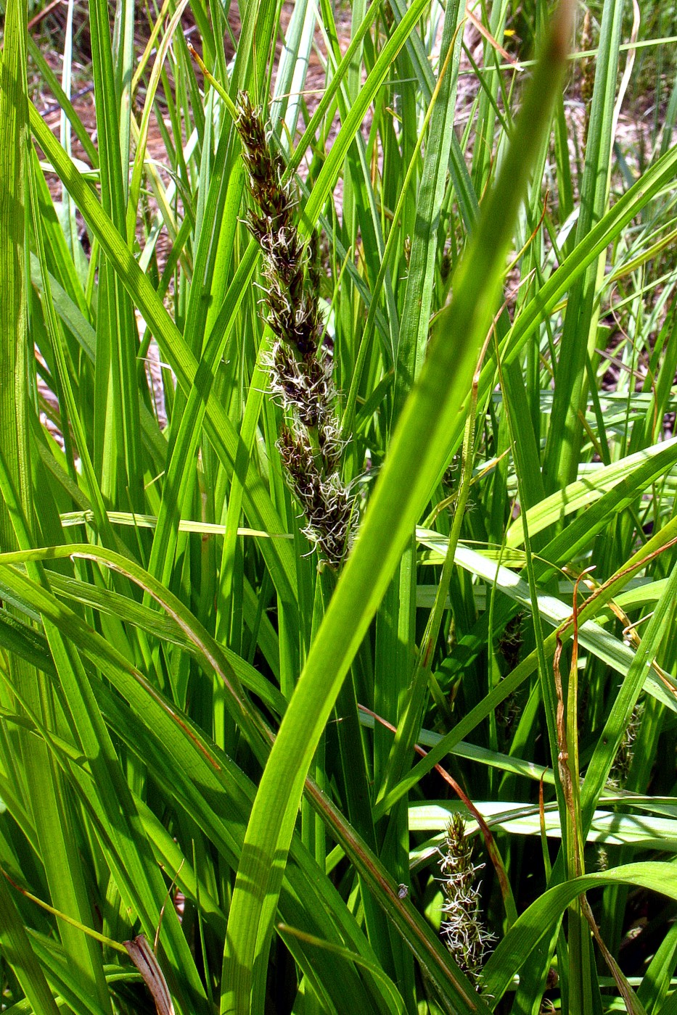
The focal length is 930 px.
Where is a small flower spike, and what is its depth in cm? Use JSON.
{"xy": [461, 901], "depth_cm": 23.4}
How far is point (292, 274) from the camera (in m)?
0.18
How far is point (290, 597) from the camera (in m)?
0.28
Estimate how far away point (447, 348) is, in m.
0.11
